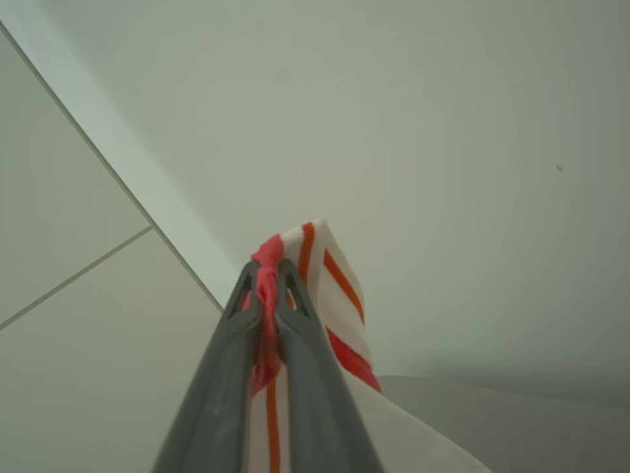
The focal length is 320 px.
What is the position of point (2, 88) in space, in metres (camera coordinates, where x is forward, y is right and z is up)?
(0.588, -0.628, 0.302)

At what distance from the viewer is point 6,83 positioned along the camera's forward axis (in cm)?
59.2

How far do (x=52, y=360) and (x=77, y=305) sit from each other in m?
0.118

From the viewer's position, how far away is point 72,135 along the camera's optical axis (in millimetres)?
662

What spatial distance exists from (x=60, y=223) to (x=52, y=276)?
0.370ft

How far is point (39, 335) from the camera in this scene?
572mm

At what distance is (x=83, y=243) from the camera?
0.650 m

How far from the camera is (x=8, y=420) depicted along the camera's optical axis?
51.3 cm

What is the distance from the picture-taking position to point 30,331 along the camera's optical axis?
0.565 meters

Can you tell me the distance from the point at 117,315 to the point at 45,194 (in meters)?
0.296

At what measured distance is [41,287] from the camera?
1.940ft

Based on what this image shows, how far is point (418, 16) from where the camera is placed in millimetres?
335

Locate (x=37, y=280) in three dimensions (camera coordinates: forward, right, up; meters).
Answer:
(0.589, -0.565, -0.087)

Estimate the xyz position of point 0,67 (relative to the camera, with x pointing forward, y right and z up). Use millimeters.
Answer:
(587, -632, 344)

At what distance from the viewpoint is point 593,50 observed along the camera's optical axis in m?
0.288

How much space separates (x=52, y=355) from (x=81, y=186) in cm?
36.3
